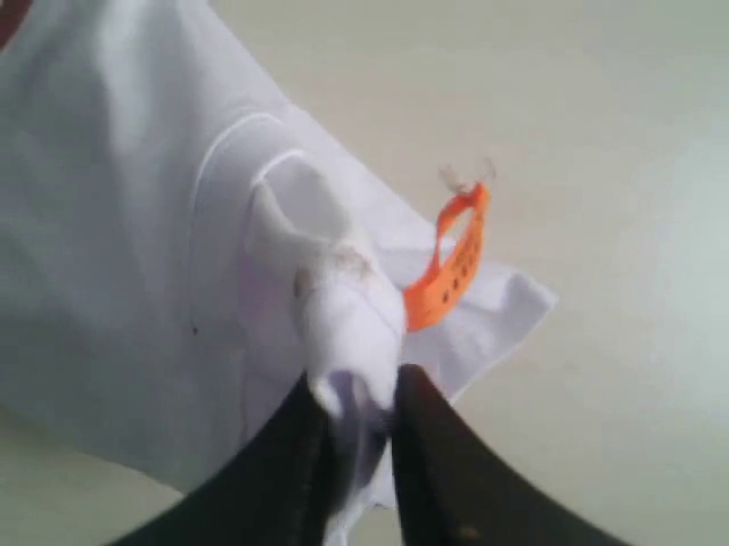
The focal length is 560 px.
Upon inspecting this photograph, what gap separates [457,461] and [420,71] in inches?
11.16

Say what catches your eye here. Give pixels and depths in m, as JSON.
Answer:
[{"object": "orange tag", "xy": [456, 257], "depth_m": 0.329}]

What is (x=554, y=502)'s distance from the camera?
0.071 m

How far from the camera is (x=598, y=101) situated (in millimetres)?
348

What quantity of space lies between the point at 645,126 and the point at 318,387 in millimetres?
329

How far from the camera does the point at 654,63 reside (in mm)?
354

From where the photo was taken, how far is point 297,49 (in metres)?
0.316

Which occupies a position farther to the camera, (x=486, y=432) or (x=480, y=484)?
(x=486, y=432)

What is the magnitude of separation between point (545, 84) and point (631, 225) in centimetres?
10.3

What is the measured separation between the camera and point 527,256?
0.343 meters

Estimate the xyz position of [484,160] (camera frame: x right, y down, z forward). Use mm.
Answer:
(73, -55, 337)

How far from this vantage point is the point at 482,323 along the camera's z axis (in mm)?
335

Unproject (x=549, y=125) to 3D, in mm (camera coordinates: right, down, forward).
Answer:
(114, -77, 343)

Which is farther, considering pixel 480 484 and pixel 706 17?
pixel 706 17

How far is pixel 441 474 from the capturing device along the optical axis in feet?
0.252

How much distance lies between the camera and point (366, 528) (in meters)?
0.325

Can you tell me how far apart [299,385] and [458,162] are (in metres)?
0.251
